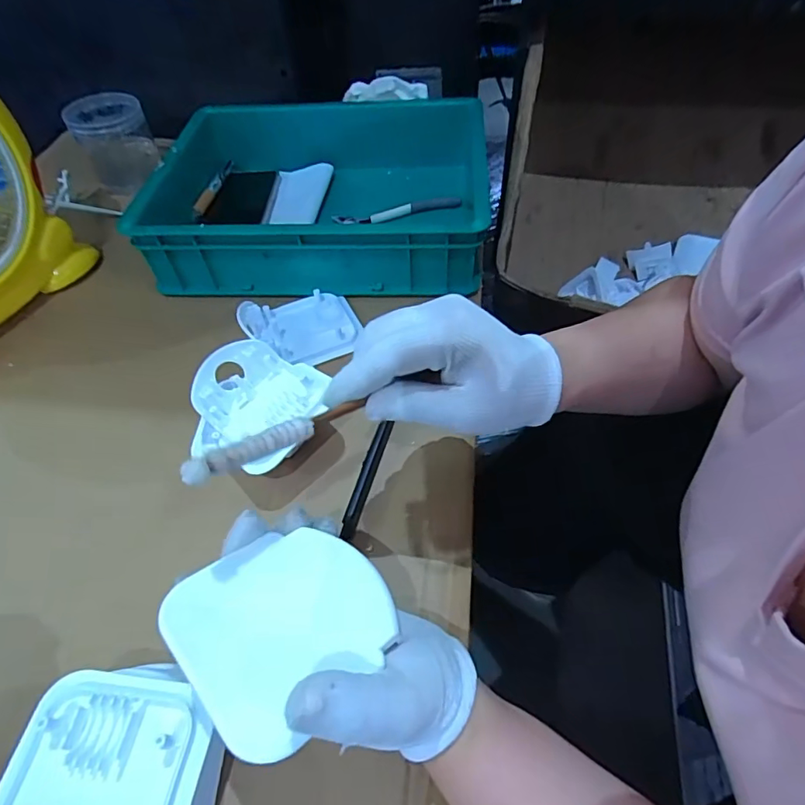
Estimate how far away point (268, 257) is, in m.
0.496
